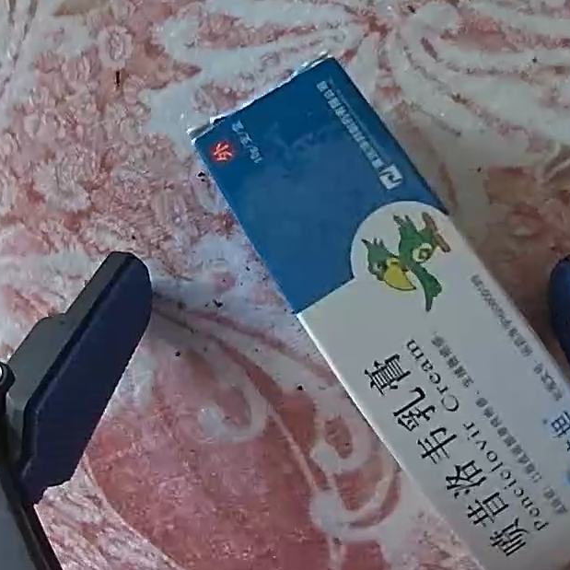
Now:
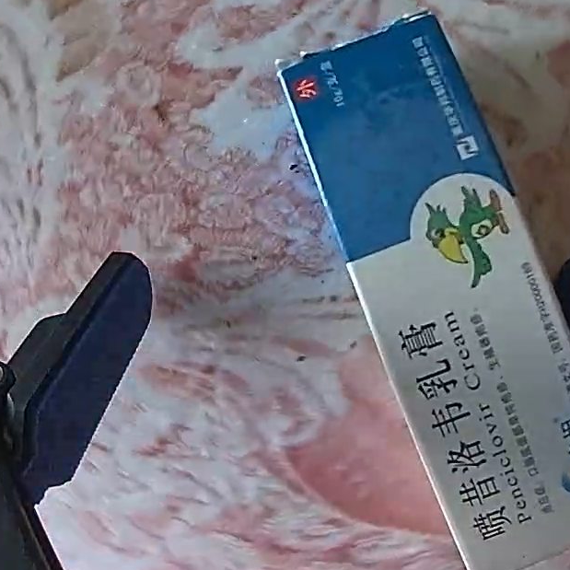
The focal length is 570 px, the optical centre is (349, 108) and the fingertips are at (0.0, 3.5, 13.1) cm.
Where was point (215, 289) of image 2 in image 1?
[89, 250]
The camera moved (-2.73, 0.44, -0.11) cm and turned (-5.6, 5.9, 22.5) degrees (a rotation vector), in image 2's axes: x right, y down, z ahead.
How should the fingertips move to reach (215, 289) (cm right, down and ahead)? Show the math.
Match in image 1: (89, 250)
Lens distortion: too large to triangulate
Estimated depth ≈ 11.6 cm
Right of the camera ≈ -2.9 cm
Down from the camera ≈ 3.9 cm
From the fingertips = (right, down, depth) − fingertips = (-2.9, 3.9, 11.6) − (0.0, 3.5, 13.1) = (-2.9, 0.4, -1.5) cm
Between the fingers? maybe
